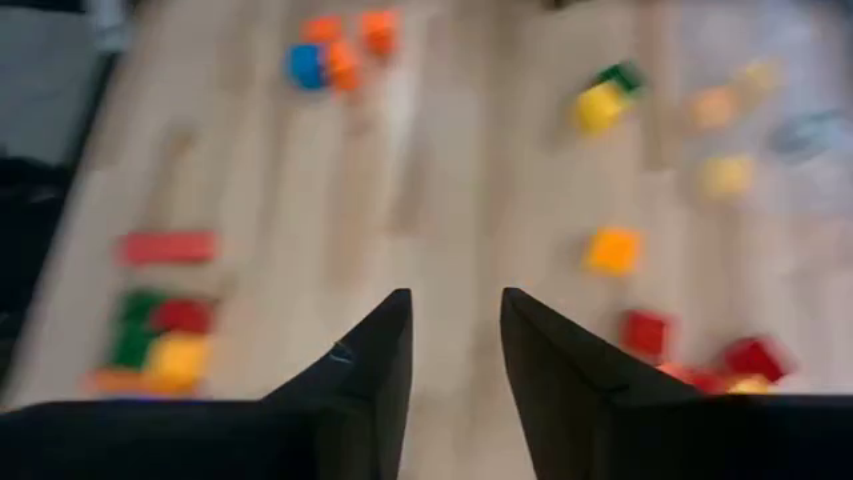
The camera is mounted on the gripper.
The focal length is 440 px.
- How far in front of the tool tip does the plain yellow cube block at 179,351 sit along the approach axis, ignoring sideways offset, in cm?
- The plain yellow cube block at 179,351: 18.4 cm.
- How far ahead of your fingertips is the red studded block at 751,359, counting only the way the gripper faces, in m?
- Approximately 0.171 m.
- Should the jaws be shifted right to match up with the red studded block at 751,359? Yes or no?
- yes
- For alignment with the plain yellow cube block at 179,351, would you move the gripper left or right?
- Left.
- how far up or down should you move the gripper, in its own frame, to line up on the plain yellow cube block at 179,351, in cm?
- Go 14.3 cm down.
